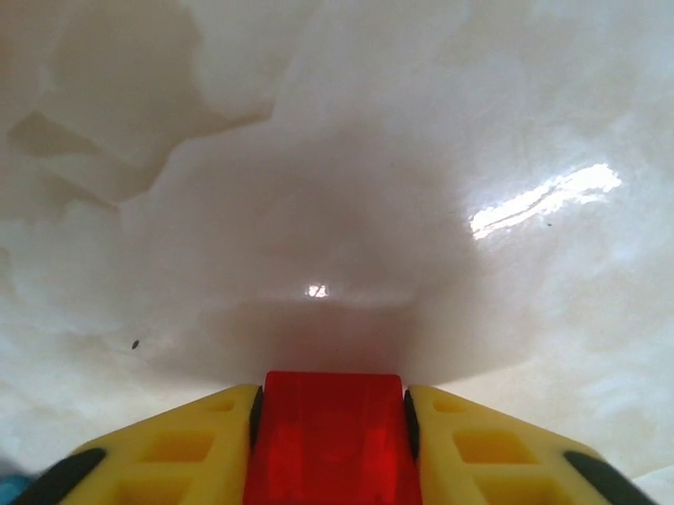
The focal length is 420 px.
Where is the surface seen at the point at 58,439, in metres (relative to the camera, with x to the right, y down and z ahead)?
(-0.074, 0.050, 0.112)

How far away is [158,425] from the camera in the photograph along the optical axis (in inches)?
2.80

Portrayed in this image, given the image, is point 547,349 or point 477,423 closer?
point 477,423

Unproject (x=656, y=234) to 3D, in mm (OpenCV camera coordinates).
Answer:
(63, -4, 79)

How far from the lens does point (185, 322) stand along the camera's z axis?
0.091 metres

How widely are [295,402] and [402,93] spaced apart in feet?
0.210

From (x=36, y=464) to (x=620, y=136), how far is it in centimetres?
16.4

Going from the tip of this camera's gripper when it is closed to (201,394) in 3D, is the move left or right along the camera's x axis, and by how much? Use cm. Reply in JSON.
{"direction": "left", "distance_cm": 3.3}

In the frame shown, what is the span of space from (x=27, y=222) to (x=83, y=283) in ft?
0.052

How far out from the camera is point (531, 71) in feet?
0.214

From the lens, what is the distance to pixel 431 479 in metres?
0.063

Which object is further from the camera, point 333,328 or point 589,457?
point 333,328

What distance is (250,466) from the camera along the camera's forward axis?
0.076 meters

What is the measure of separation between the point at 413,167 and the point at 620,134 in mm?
35

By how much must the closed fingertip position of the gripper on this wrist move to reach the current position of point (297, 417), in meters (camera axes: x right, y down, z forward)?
(-0.008, -0.001, -0.008)

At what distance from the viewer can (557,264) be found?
0.271 ft

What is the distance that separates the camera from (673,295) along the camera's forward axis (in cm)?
8.6

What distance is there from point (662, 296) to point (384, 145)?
6.8cm

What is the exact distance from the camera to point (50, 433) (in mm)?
111

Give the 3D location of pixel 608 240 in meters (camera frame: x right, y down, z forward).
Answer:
(0.054, -0.003, 0.080)

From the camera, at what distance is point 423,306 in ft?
0.289

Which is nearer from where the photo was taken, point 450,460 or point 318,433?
point 450,460

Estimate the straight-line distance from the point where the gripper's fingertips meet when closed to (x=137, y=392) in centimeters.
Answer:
5.0

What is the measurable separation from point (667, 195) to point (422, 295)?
48 mm
